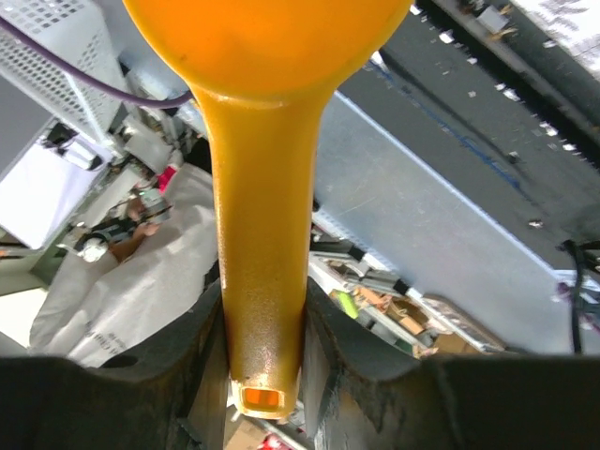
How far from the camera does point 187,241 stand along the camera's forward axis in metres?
0.98

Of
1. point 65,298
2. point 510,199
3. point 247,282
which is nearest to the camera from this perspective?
point 247,282

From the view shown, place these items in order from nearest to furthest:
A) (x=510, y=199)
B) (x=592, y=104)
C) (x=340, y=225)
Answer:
1. (x=592, y=104)
2. (x=510, y=199)
3. (x=340, y=225)

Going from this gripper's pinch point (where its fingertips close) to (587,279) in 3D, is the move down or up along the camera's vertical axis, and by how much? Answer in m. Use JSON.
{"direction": "down", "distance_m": 0.029}

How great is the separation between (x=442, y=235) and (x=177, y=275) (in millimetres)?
713

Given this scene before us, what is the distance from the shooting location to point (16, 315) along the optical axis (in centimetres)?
393.1

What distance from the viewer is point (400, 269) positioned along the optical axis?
718mm

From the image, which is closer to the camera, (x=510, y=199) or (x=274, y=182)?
(x=274, y=182)

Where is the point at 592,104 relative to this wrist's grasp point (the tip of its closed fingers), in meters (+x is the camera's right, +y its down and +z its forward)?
(0.170, -0.085, 0.083)

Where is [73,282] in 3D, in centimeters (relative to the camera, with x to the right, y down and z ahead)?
(-61.8, 15.7, 105.4)

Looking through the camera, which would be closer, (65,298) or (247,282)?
(247,282)

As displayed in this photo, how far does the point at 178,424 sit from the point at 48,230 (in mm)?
3529

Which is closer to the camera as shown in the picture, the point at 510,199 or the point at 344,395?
the point at 344,395

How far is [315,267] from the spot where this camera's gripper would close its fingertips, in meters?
0.86

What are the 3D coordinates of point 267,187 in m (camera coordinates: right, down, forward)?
(-0.007, -0.008, 0.086)

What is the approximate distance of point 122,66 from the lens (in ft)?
2.21

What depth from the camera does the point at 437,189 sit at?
0.39 m

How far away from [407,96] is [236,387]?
9.81 inches

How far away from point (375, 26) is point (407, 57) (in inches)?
8.67

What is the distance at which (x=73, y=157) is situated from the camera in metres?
2.70

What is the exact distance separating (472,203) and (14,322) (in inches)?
186.77

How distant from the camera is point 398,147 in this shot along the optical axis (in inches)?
14.55

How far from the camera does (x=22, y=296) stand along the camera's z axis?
4.17 meters

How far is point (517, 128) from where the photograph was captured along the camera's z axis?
268mm

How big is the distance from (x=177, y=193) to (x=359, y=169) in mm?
663

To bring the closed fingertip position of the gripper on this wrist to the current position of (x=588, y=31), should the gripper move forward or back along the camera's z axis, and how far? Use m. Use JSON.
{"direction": "forward", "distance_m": 0.043}

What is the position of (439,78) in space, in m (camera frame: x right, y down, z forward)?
(0.089, -0.095, 0.270)
